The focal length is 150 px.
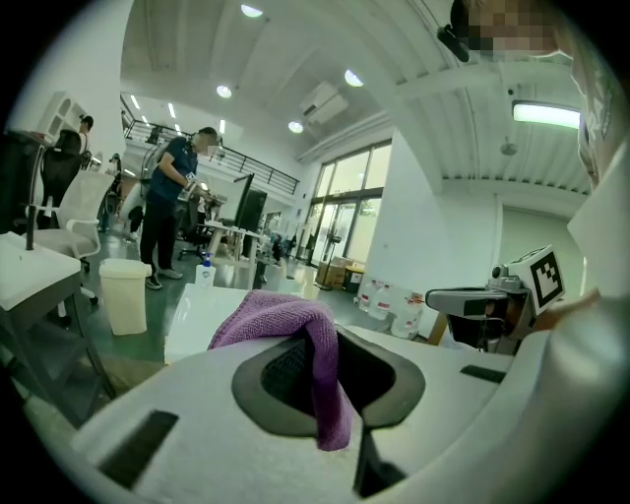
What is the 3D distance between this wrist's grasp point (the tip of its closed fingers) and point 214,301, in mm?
573

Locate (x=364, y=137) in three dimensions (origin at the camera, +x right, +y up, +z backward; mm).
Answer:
(1441, 3735, -4060)

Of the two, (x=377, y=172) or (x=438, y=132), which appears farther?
(x=377, y=172)

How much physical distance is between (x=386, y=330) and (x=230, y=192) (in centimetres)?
252.7

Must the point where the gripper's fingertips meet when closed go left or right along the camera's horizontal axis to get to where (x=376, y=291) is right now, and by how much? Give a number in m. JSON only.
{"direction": "right", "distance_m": 0.846}

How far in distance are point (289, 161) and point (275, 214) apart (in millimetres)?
2490

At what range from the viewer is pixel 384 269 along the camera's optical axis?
2.926m

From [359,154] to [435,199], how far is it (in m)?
3.285

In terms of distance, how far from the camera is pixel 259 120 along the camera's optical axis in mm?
4700

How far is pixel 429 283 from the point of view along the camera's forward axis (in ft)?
7.216

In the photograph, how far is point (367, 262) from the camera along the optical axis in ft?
10.703

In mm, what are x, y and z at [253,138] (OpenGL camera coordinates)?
(-2744, 4651, -4940)

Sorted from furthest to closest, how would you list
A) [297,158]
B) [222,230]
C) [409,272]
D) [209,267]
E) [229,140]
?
[297,158] > [229,140] > [409,272] > [222,230] > [209,267]

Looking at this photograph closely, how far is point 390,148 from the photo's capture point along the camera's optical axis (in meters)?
3.608

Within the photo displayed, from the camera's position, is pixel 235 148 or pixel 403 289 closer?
pixel 403 289

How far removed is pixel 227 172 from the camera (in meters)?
4.724

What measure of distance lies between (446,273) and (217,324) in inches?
114.45

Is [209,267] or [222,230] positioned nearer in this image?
[209,267]

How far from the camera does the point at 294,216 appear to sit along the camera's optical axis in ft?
20.297

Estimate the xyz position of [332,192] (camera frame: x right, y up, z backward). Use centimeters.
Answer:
(41.9, 211.2, -509.4)

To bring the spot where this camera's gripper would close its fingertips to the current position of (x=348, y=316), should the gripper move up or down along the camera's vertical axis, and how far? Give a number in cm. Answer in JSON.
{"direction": "down", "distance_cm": 86.0}

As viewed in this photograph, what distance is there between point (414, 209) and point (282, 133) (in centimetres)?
614.7

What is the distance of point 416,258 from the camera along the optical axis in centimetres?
245.9

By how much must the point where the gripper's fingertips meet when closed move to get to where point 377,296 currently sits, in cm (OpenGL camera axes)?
(84.6, -62.6, -199.3)

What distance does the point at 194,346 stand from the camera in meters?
0.256

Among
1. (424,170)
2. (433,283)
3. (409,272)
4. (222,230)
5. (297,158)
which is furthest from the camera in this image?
(297,158)

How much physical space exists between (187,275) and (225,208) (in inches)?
44.49
